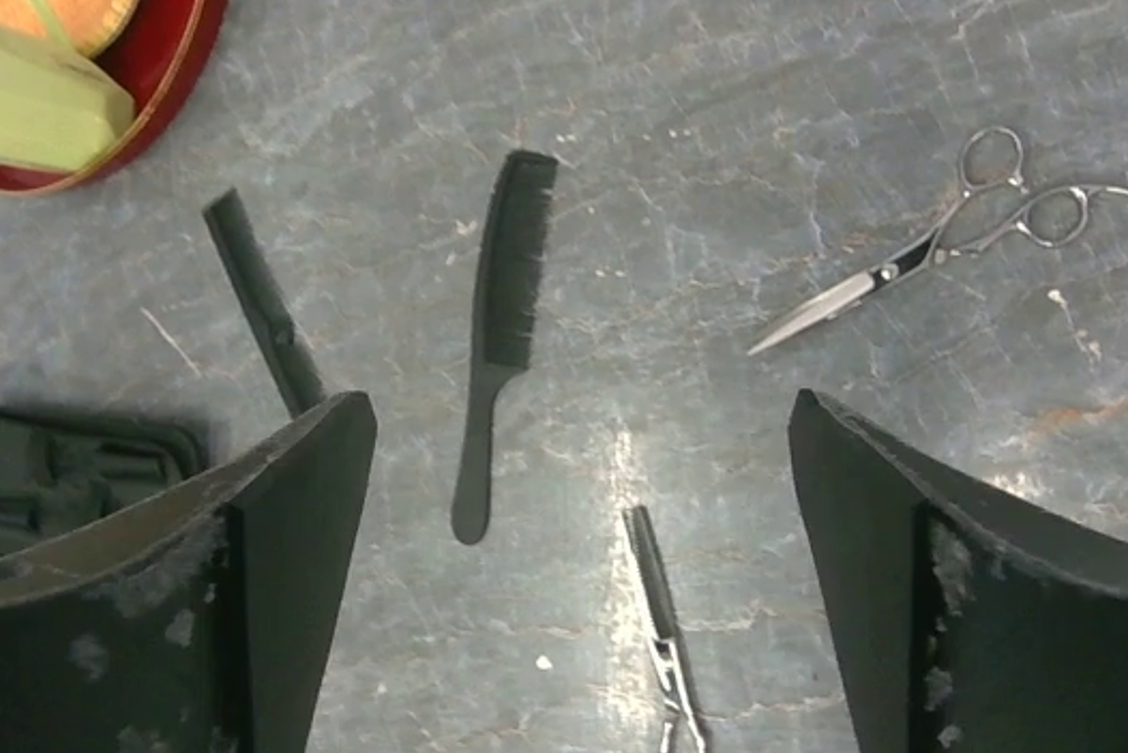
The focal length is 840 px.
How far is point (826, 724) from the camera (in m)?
0.36
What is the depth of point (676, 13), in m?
0.42
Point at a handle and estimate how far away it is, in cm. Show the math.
Position in the image: (475, 473)
Edge pixels: (466, 544), (488, 373)
Apparent size = √((488 − 466)² + (544 − 373)²) = 172 px
True size ≈ 8.8 cm
Depth = focal length × true size / apparent size = 840 × 8.8 / 172 = 43.0 cm
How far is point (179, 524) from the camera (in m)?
0.09
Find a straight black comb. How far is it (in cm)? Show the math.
Position in the image: (522, 196)
Edge pixels: (470, 544), (526, 151)
Apparent size = √((526 − 470)² + (544 − 151)²) = 397 px
True size ≈ 20.6 cm
Depth = focal length × true size / apparent size = 840 × 20.6 / 397 = 43.6 cm
